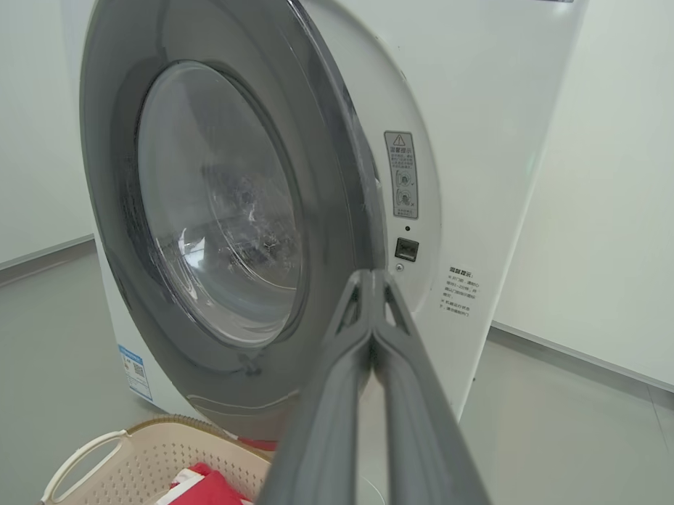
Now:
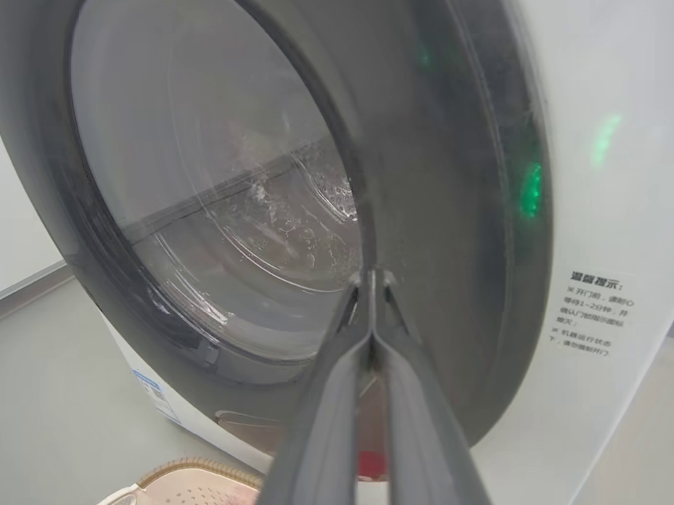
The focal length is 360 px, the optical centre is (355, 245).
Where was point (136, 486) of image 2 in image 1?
[123, 431]
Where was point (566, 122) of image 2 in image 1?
[447, 189]
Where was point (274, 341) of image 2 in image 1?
[264, 315]
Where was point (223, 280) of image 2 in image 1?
[230, 268]
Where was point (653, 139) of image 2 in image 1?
[482, 201]
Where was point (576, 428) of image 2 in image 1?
[454, 367]
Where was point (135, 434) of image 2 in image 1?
[106, 409]
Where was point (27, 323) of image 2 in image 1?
[3, 303]
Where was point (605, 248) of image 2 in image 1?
[465, 253]
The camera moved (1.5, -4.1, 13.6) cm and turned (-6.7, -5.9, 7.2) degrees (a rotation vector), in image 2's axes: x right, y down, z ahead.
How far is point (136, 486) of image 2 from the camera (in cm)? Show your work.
Match in image 1: (123, 431)
Lens distortion: too large to triangulate
Depth by eye ≈ 38.2 cm
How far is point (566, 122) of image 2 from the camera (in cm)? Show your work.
Match in image 1: (447, 189)
Lens distortion: small
With the camera's turn undone = (447, 189) rotated by (6.7, 5.9, -7.2) degrees = (480, 128)
Parallax in x = 480 - 566 = -86 px
Pixels from centre = 480 - 355 = 125 px
Depth = (focal length × move right - pixels from centre × move ahead) / parallax = (360 × 1.5 - 125 × 13.6) / (-86) = (540 - 1700) / (-86) = -1160 / (-86) = 13.5 cm
